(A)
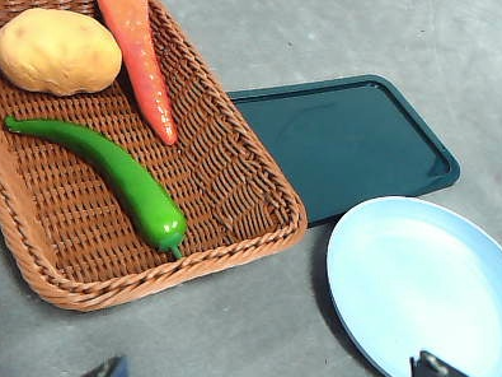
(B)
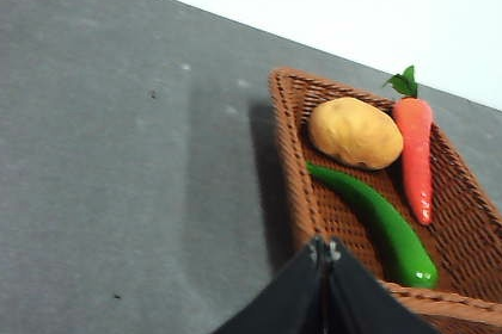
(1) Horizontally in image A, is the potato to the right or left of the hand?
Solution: Left
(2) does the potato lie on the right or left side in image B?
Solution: Right
